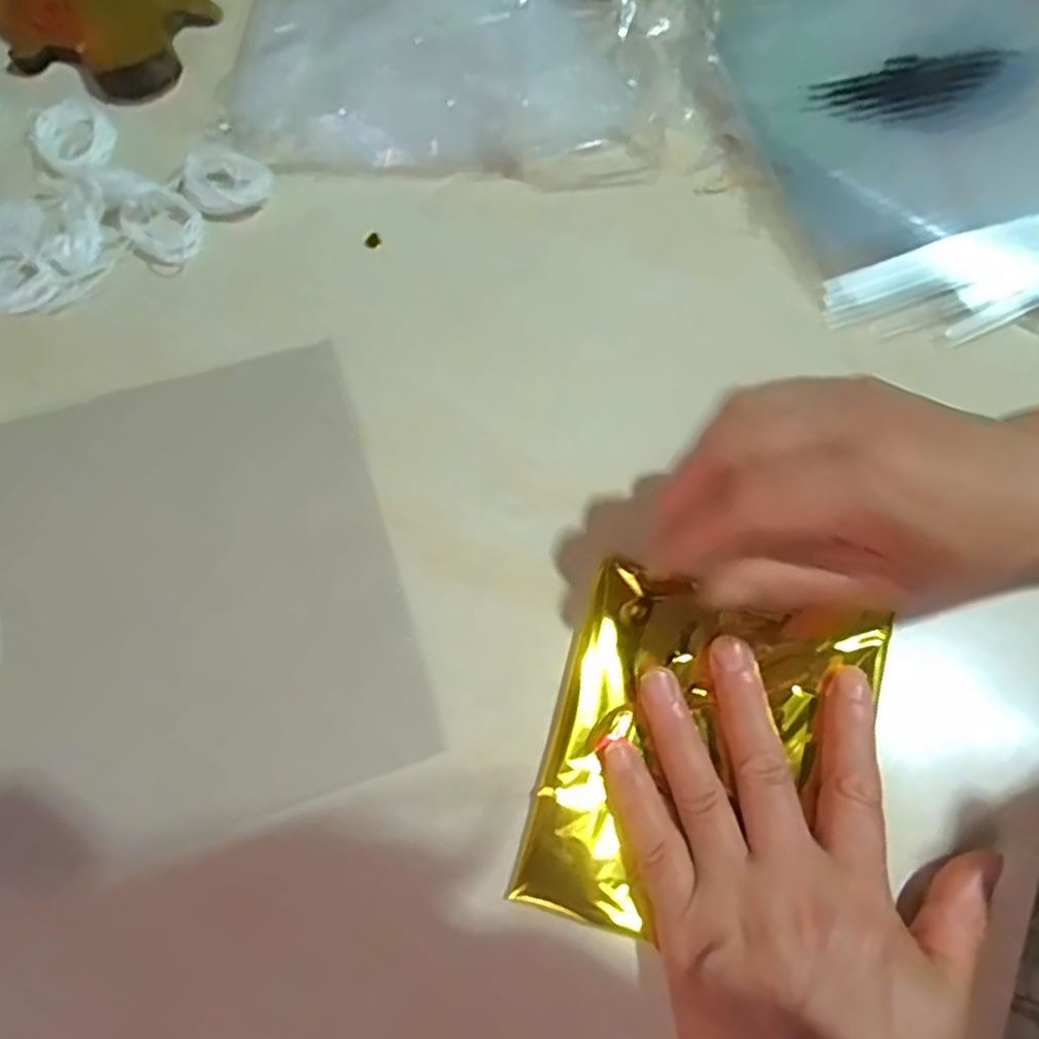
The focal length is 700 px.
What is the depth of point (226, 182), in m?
0.34
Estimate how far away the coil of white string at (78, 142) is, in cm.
34.8
